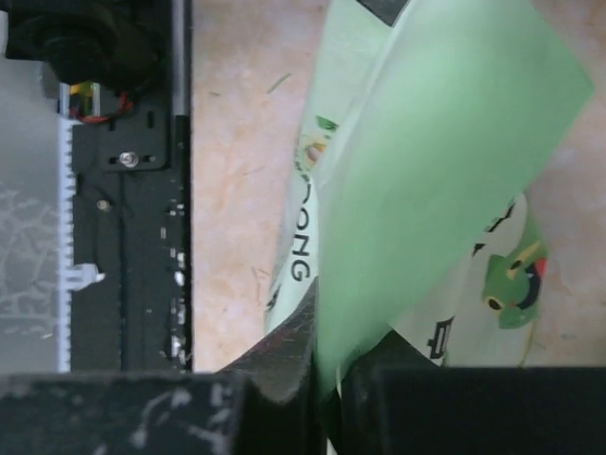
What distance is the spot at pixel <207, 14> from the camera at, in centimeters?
43 cm
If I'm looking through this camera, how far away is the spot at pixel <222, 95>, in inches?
17 in
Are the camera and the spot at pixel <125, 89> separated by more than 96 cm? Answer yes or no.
no
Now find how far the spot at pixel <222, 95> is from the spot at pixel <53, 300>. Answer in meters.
0.25 m
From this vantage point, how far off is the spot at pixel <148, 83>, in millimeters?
432 mm
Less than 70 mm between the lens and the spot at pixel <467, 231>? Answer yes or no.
no
